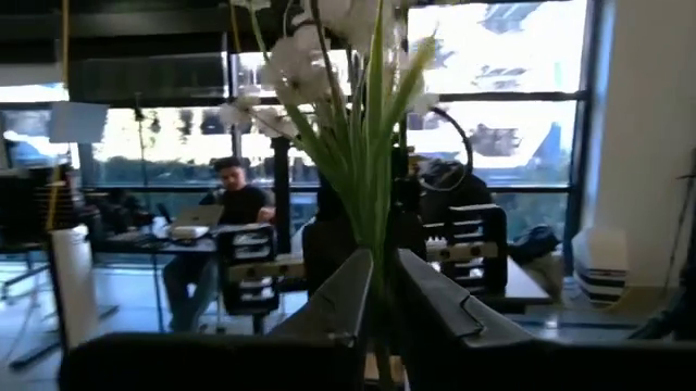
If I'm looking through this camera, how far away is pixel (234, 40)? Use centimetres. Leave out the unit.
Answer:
306.9
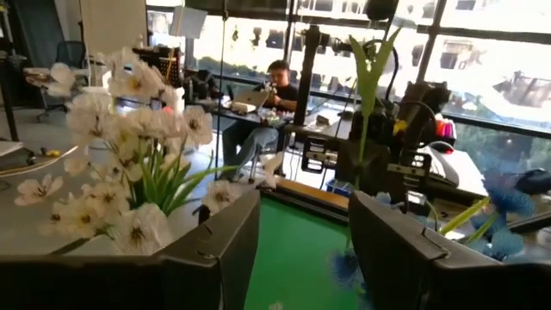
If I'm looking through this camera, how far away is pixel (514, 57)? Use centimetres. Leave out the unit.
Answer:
262.6
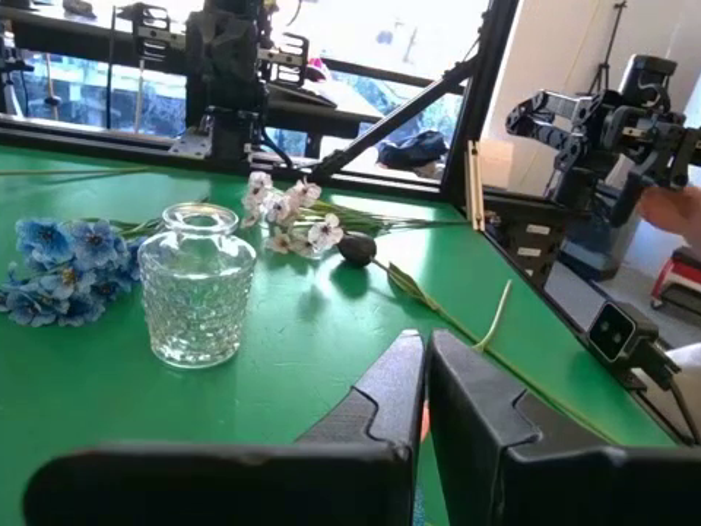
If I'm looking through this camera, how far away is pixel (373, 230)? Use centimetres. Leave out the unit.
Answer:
63.0
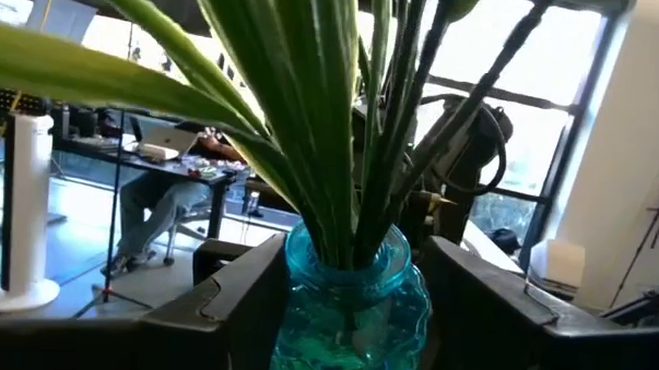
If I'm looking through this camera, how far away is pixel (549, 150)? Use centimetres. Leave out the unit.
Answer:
315.9
